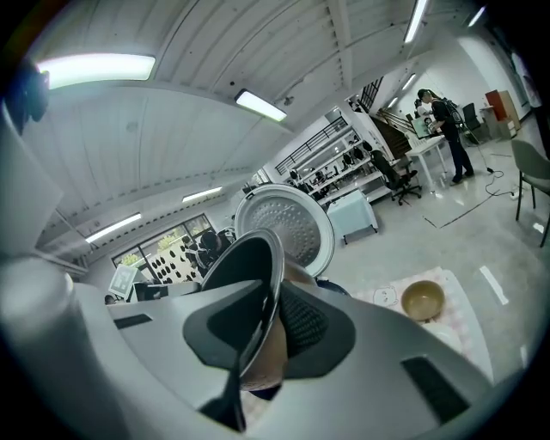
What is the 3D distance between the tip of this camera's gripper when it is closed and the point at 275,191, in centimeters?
21.1

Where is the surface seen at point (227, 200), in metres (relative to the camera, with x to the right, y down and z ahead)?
(-2.029, -0.741, 5.426)

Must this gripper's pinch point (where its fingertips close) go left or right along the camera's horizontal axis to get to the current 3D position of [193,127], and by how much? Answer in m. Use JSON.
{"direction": "left", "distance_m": 1.209}

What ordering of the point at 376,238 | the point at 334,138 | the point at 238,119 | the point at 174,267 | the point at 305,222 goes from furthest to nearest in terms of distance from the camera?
the point at 174,267, the point at 334,138, the point at 238,119, the point at 376,238, the point at 305,222

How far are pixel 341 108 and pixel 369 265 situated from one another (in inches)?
137.51

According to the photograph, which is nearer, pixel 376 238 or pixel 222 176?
pixel 376 238

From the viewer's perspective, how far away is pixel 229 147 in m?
2.628

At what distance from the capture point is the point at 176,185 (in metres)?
2.433

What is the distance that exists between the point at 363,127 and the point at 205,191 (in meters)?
4.230

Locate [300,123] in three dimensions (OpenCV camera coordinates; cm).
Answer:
(72.0, -258.7, 306.0)

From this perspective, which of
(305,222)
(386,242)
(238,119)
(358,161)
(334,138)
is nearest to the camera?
(305,222)

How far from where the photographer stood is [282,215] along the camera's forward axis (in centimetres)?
31.0

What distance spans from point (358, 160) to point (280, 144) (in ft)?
7.387

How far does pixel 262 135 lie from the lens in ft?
9.507

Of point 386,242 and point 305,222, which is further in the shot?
point 386,242

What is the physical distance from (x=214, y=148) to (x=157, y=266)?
12.322ft

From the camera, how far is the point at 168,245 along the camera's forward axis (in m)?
3.445

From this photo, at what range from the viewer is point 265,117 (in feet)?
6.689

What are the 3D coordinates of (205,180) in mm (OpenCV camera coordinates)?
(-1753, -947, 3050)

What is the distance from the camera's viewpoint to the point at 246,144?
292.7 cm

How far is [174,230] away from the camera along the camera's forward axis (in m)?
3.721

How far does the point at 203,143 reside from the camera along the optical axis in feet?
6.644

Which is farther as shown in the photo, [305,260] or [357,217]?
[357,217]

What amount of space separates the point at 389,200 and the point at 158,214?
5903mm

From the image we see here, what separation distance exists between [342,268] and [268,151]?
12.311 feet

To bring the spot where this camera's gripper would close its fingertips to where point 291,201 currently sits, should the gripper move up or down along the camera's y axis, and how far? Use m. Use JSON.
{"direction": "up", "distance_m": 0.089}

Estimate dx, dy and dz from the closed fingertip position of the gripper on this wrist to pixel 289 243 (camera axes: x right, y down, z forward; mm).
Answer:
(45, 13, 218)
